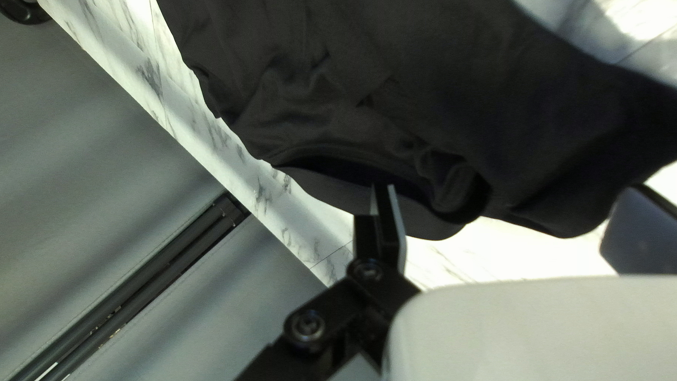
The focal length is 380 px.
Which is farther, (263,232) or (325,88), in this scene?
(263,232)

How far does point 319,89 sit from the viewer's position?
0.258 m

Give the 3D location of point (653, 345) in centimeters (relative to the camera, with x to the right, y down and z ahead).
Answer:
(5.3, 2.4, 6.4)

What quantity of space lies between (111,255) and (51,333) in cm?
11.7

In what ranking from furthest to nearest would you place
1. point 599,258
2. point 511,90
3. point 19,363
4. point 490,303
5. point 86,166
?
point 86,166, point 19,363, point 599,258, point 511,90, point 490,303

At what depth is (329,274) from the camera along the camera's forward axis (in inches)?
21.83

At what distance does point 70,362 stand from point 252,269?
0.254 meters

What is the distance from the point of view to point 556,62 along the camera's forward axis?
14.7cm

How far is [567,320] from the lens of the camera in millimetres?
68

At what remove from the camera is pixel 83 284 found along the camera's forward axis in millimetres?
518

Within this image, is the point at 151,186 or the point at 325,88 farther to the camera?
the point at 151,186

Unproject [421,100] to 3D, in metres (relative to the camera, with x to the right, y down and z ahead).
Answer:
(0.036, -0.044, 0.169)

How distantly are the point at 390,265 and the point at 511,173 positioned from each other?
0.092 meters

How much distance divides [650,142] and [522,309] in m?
0.130

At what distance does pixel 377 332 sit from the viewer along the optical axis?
0.105 meters

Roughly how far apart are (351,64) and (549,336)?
159 mm

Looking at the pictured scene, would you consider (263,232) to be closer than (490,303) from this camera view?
No

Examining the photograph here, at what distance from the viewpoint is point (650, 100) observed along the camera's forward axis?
0.148m

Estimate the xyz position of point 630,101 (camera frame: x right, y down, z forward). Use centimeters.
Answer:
(11.4, -3.9, 15.0)

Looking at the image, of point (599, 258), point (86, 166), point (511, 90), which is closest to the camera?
point (511, 90)

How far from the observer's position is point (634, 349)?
0.063 metres

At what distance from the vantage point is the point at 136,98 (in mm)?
583

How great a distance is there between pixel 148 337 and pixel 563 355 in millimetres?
577
